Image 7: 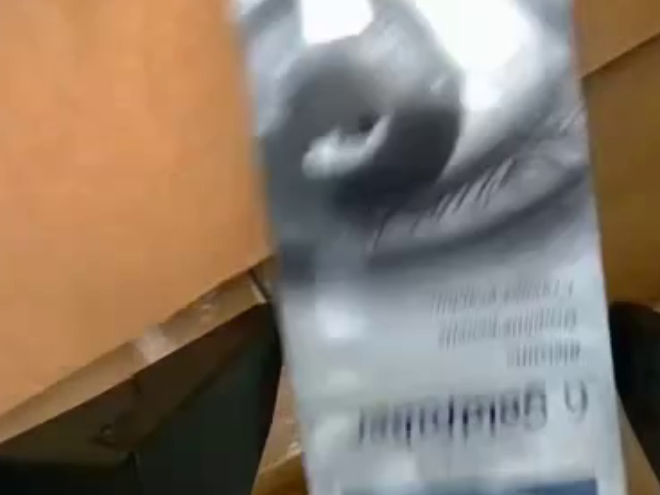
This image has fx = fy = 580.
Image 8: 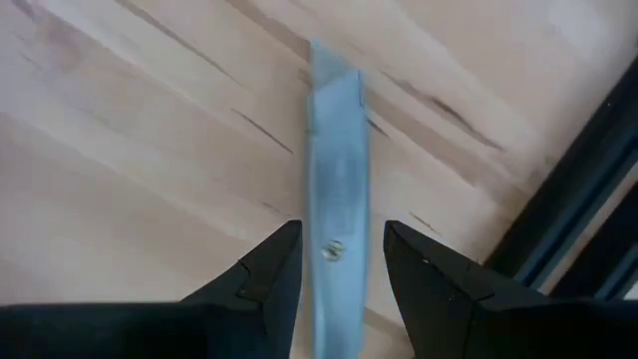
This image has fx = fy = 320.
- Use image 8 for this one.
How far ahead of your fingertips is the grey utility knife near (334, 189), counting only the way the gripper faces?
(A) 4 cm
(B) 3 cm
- (A)
